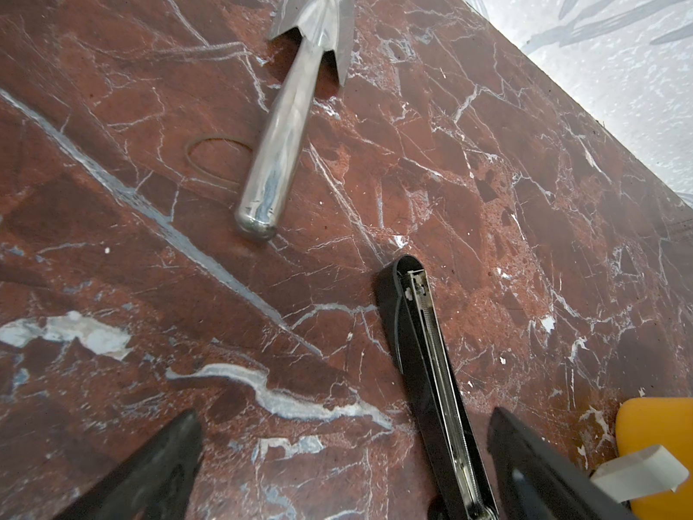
Q1. What depth does the camera see point (338, 417) at? Reply in plain English.
A1. Approximately 165 mm.

Q2. What depth does the camera see point (594, 330) at? Reply in plain English.
A2. Approximately 310 mm.

Q3. What depth does the camera see point (200, 151) at? Reply in plain English.
A3. Approximately 170 mm.

Q4. What depth does the camera see point (349, 404) at? Reply in plain English.
A4. Approximately 170 mm.

Q5. What depth does the camera see point (501, 180) at? Reply in plain English.
A5. Approximately 306 mm.

Q6. What depth does the camera see point (656, 339) at? Reply in plain English.
A6. Approximately 369 mm.

